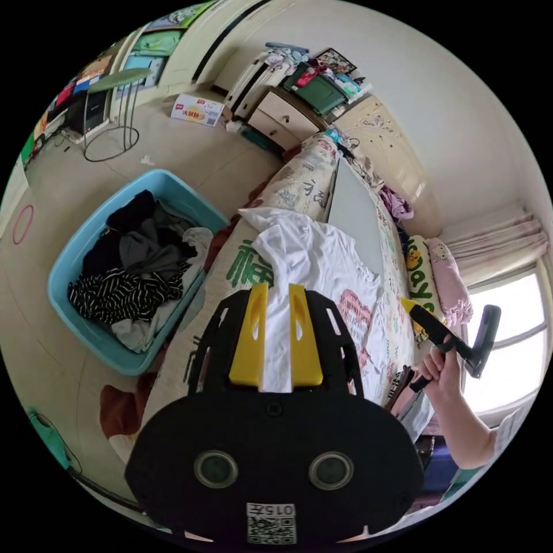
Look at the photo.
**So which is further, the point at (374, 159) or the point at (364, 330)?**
The point at (374, 159)

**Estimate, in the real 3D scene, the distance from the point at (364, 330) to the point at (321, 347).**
Roughly 503 mm

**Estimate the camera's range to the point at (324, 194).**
Roughly 579 mm

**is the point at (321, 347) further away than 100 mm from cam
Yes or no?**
No

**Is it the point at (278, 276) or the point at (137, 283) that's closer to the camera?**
The point at (278, 276)

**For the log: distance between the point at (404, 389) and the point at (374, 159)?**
Roughly 1988 mm

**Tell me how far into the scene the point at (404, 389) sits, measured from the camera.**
Roughly 572 mm

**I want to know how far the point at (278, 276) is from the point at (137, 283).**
Roughly 433 mm

